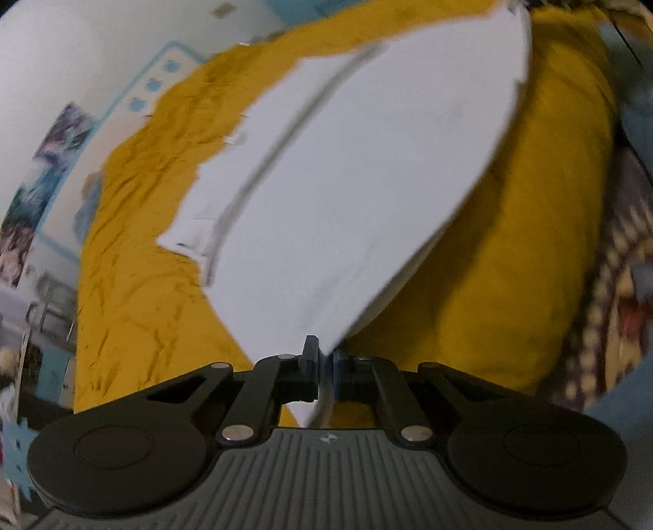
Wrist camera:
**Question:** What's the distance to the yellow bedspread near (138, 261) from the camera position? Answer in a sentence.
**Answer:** The z-distance from the camera to the yellow bedspread near (138, 261) is 632 mm.

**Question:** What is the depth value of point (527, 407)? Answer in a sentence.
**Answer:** Point (527, 407) is at a depth of 61 mm.

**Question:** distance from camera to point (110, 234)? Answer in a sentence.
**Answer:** Relative to the camera, point (110, 234) sits at a depth of 986 mm.

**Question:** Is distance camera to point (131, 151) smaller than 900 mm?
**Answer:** Nope

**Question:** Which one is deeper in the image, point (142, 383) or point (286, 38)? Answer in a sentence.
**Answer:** Comparing point (286, 38) with point (142, 383), the object at greater depth is point (286, 38).

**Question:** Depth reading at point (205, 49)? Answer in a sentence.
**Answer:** From the look of it, point (205, 49) is 1530 mm from the camera.

